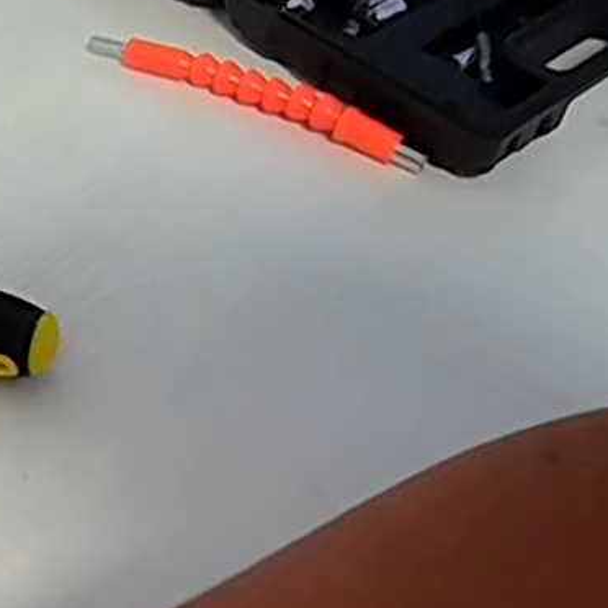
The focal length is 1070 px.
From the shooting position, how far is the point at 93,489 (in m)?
0.345

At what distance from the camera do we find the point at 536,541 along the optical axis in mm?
258

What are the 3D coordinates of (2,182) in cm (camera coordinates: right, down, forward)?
(-12.8, -5.1, 44.0)

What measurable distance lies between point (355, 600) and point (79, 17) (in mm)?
385

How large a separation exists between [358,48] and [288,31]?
36mm

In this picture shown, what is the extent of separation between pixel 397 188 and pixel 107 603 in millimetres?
223

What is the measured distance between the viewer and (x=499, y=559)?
0.255 m

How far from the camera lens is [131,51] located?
1.628 ft

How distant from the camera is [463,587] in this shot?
251mm

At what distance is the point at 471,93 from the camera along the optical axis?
48.1 cm

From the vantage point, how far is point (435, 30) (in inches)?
20.48

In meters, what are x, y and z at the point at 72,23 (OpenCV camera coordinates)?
(-0.120, -0.146, 0.535)

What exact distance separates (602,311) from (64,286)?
21.4 centimetres

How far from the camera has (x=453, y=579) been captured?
9.91 inches

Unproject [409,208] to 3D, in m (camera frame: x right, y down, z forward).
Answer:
(0.044, -0.041, 0.456)

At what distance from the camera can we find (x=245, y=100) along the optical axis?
485 millimetres

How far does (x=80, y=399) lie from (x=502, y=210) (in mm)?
197
